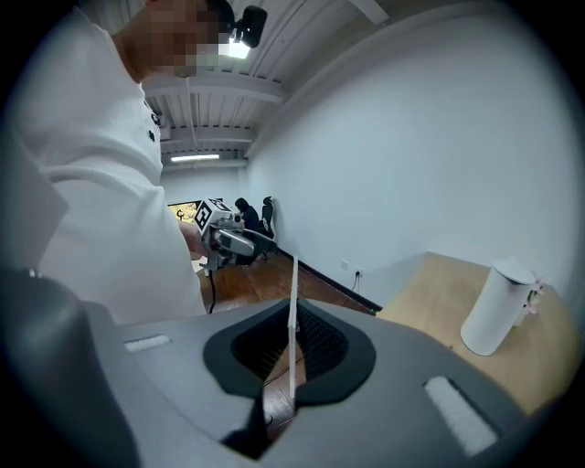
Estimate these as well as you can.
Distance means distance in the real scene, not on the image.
direct distance the spot at pixel 301,231–the spot at pixel 408,202: 5.0 ft.
camera-to-spot at pixel 408,202 distance: 2.8 ft.
the spot at pixel 319,222 distance from viewpoint: 5.8 ft.
larger camera distance the spot at pixel 296,222 or the spot at pixel 349,139: The spot at pixel 296,222.
the spot at pixel 301,231 z distance from camera: 7.1 ft.
the spot at pixel 355,264 to the spot at pixel 349,139 dist: 4.2 ft.
greater camera distance (the spot at pixel 278,202, the spot at pixel 355,264): The spot at pixel 278,202.
spatial distance the spot at pixel 296,222 to the spot at pixel 278,202: 2.3 ft.
